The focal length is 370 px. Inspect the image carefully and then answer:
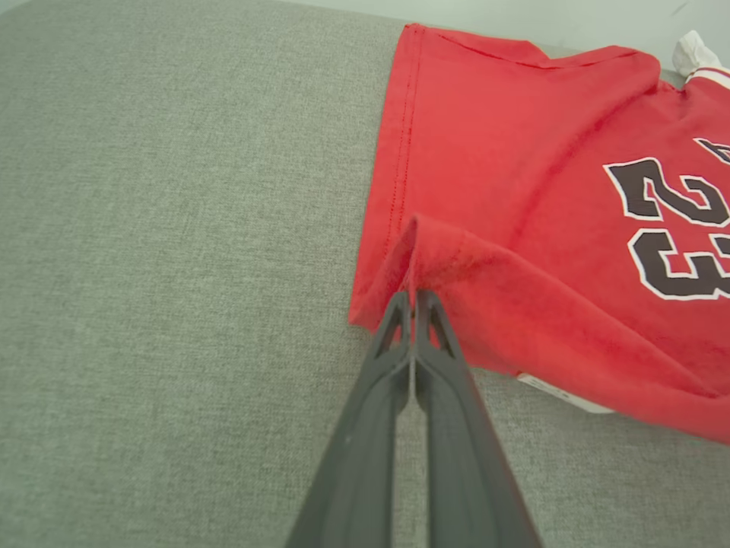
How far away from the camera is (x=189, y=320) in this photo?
155 millimetres

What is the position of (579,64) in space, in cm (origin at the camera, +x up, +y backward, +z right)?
(14.5, -23.4, 14.7)

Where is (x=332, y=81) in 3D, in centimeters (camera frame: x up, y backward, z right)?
(11.8, -22.5, -2.0)

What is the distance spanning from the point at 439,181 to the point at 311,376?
110mm

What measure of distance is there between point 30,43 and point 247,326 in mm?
266

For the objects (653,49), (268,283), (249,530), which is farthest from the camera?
(653,49)

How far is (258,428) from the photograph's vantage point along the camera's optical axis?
0.140 metres

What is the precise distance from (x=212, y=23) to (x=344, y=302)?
23.3 cm

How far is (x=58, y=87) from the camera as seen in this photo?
0.729 ft

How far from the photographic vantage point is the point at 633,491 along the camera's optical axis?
0.432 feet

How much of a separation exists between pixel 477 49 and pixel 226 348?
0.783 feet

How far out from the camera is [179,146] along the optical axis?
0.645 ft

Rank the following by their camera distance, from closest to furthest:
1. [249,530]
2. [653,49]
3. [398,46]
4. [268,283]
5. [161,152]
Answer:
[249,530]
[268,283]
[161,152]
[398,46]
[653,49]

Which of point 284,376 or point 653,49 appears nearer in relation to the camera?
point 284,376

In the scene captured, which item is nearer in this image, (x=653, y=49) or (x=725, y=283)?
(x=725, y=283)

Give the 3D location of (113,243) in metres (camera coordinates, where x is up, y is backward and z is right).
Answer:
(0.014, -0.171, -0.109)

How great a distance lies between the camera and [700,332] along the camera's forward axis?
0.501ft

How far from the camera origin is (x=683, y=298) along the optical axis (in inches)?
6.29

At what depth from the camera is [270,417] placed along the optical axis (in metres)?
0.141

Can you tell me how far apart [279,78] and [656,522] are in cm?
28.5

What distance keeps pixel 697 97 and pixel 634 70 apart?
67 millimetres

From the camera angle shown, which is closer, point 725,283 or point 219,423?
point 219,423

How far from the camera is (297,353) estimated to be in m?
0.150
